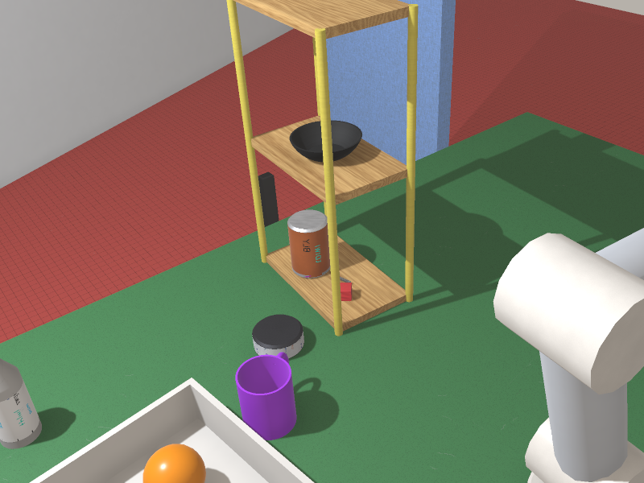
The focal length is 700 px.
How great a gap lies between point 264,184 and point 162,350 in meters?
1.351

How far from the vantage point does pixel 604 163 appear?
1.623m

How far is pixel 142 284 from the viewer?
1345 mm

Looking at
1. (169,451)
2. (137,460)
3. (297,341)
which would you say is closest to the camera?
(169,451)

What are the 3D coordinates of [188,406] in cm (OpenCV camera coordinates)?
(-19.6, 24.3, 103.0)

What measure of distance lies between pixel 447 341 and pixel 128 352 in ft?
1.767

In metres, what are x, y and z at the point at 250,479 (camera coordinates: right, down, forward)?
(-0.098, 0.326, 0.958)

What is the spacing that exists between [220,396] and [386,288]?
14.27 inches

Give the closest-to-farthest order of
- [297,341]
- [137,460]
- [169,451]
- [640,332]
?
1. [640,332]
2. [169,451]
3. [137,460]
4. [297,341]

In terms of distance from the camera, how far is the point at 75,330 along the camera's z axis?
4.083 feet

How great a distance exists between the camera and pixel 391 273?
1.327m

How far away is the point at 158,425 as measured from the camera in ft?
3.283

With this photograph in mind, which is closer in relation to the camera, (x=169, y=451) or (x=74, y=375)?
(x=169, y=451)

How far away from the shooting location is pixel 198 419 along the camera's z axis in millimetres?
1052

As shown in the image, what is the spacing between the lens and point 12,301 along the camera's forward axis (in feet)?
8.529

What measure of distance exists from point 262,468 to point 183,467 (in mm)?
113

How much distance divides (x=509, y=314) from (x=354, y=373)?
1.667 ft

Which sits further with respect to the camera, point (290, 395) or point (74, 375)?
point (74, 375)

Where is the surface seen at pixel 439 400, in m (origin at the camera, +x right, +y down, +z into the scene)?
(0.179, 0.241, 1.059)

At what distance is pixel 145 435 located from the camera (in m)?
0.989

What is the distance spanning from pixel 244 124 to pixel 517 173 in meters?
0.708

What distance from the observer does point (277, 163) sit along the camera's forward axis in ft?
3.833
